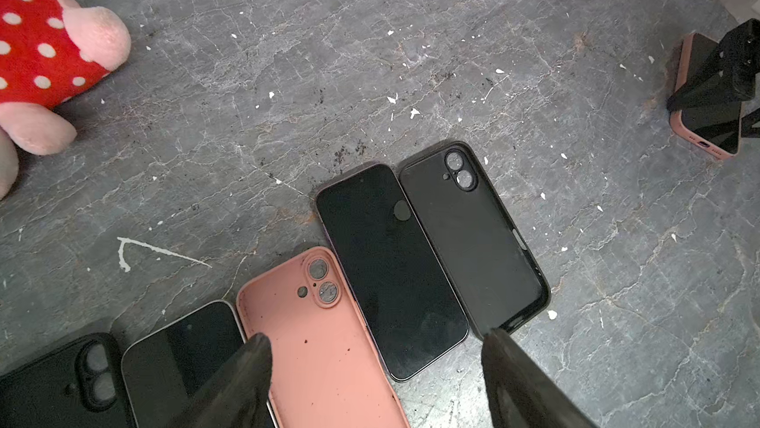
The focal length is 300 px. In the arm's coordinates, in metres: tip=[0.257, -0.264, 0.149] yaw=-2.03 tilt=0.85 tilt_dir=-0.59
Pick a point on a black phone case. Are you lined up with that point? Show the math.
Black phone case: at (491, 267)
Spot straight below the gripper: (350, 329)
Offset right in the image ≈ 0.117 m
Offset up in the image ≈ 0.045 m
Image right, in the arm's axes = (cos(yaw), sin(yaw)) = (cos(-2.03), sin(-2.03)) = (-0.443, -0.896)
Image up, in the arm's axes = (-sin(yaw), cos(yaw)) = (0.896, -0.443)
Move = offset right × image right + offset up × image up = 0.117 × (-0.443, -0.896) + 0.045 × (0.896, -0.443) = (-0.012, -0.125) m
New position = tip + move = (0.257, -0.264) + (-0.012, -0.125) = (0.245, -0.389) m
Length of the move = √((-0.012)² + (-0.125)²) = 0.126 m
Lined up (within 0.02 m)? 0.126 ≥ 0.02, so no
